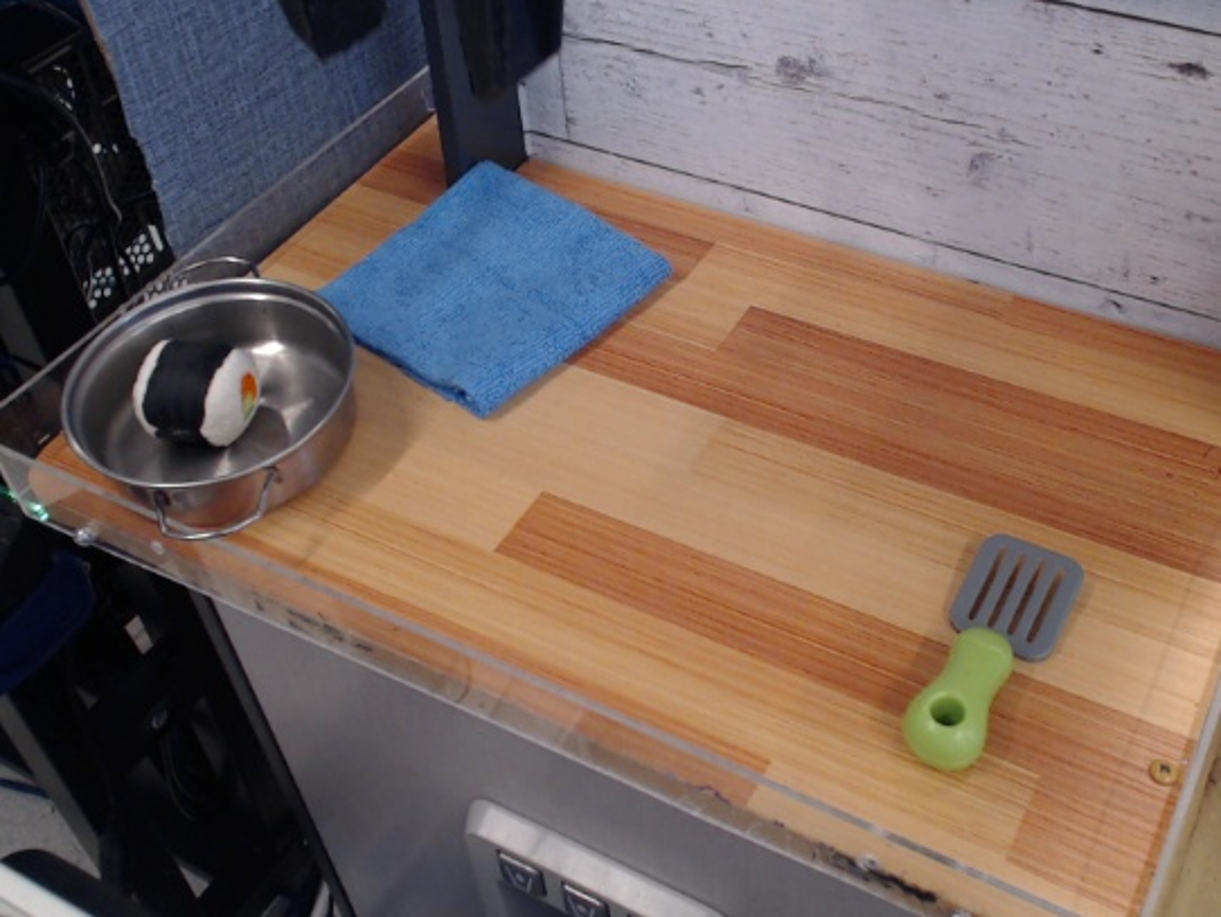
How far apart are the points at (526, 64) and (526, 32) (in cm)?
0.7
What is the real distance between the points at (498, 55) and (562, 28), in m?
0.023
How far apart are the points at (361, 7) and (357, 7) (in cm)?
0.2
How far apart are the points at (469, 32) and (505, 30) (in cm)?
0.9
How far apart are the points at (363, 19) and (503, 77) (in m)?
0.062
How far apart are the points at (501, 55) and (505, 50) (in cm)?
0.2
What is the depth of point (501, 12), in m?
0.302
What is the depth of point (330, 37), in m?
0.346
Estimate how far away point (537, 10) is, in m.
0.324
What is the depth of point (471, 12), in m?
0.305
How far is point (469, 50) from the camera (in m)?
0.314
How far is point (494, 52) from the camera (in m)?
0.310
